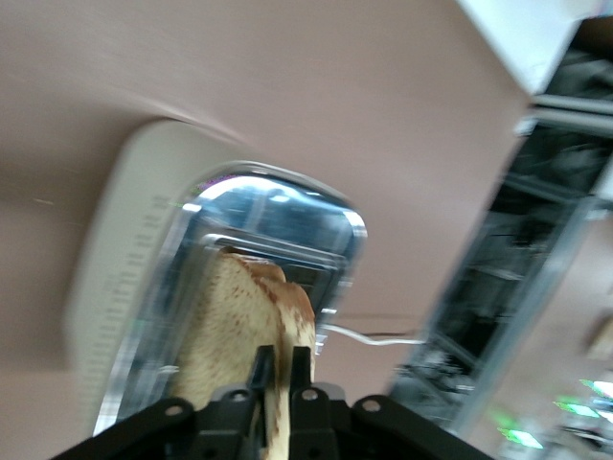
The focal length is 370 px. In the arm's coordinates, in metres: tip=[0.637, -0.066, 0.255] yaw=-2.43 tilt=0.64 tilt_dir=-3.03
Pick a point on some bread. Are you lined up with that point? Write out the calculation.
Bread: pixel (237, 331)
Going straight down, the gripper lands at: (155, 194)
Gap right in the picture ≈ -0.009 m, ignoring height (the point only appears right of the landing spot because of the viewpoint)
Gap up in the picture ≈ 0.002 m
Picture right, in the arm's axes = (cos(yaw), sin(yaw)) = (cos(-2.43), sin(-2.43)) = (-0.757, -0.653)
Picture up, in the arm's axes = (-sin(yaw), cos(yaw)) = (0.653, -0.757)
Move = gap right · picture right + gap up · picture up = -0.009 · (-0.757, -0.653) + 0.002 · (0.653, -0.757) = (0.008, 0.004) m
Goal = tip + move = (0.637, -0.066) + (0.008, 0.004) = (0.645, -0.062) m
Length of the move = √(0.008² + 0.004²) = 0.009 m
Lined up (within 0.02 m)? 0.009 < 0.02, so yes
